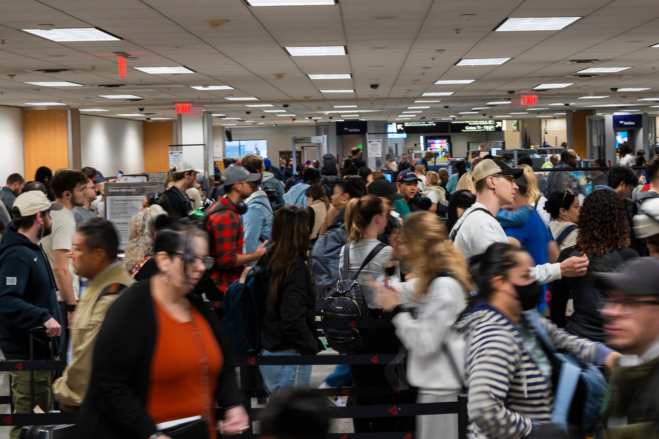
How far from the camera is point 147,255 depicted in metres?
5.54

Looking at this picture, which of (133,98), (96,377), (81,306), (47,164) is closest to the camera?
(96,377)

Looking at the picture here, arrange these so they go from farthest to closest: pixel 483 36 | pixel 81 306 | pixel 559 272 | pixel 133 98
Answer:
1. pixel 133 98
2. pixel 483 36
3. pixel 559 272
4. pixel 81 306

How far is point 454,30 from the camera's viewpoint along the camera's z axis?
11.2m

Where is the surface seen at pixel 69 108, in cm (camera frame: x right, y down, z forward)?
(-810, -347, 2688)

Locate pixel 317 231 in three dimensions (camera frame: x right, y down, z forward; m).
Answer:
(-0.12, 0.12, 8.63)

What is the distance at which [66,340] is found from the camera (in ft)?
22.0

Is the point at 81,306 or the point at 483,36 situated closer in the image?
the point at 81,306

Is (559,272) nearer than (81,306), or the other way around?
(81,306)

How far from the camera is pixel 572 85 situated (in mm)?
21359

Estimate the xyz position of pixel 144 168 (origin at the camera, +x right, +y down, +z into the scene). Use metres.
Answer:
(-8.27, -2.28, 38.43)

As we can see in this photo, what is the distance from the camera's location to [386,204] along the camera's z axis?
18.9ft

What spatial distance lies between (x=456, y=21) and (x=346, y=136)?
3344cm

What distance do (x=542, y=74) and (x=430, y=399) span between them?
15.7 m

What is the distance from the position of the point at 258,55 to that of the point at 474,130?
34677 mm

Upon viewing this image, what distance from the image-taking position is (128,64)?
14.4m

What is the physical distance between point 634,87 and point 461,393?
67.4 feet

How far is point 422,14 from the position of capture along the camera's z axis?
977cm

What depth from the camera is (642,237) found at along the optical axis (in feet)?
12.4

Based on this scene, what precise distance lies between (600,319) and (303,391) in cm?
297

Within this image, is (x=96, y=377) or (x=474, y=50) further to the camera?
(x=474, y=50)

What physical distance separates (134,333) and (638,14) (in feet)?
29.0

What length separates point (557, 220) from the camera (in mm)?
8074
